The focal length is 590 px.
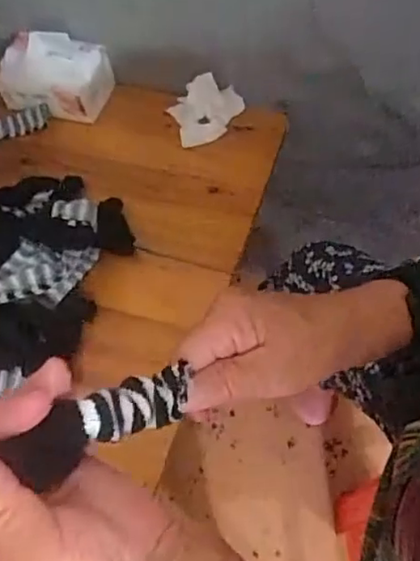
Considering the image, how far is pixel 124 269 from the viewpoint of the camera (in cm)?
68.3

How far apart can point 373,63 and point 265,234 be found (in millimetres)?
357

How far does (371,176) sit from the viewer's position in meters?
0.85

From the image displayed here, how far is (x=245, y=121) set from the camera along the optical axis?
793 millimetres

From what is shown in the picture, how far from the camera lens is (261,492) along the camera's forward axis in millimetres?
1001

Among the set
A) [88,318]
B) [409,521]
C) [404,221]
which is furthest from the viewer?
[404,221]

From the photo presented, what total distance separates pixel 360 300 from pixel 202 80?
0.53 meters

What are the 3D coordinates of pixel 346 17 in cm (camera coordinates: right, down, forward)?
(15.8, -30.4, 66.1)

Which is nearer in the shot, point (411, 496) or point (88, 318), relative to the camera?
point (411, 496)

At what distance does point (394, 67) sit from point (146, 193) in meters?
0.34

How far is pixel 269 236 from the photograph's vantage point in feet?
3.26

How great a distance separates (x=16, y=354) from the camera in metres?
0.63

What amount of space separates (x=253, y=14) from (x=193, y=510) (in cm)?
75.6

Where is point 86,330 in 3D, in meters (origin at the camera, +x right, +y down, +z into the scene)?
(-0.132, 0.054, 0.656)

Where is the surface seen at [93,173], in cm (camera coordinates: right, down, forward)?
(-15.0, -13.9, 77.5)

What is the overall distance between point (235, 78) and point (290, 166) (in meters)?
0.17

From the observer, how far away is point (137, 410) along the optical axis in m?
0.31

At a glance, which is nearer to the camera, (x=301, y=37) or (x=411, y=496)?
(x=411, y=496)

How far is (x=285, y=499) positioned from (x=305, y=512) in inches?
1.53

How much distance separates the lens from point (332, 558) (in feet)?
3.12

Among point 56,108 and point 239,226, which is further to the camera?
point 56,108

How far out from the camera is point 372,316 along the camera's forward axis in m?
0.33

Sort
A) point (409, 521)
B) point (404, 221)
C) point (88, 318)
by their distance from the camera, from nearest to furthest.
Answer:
1. point (409, 521)
2. point (88, 318)
3. point (404, 221)
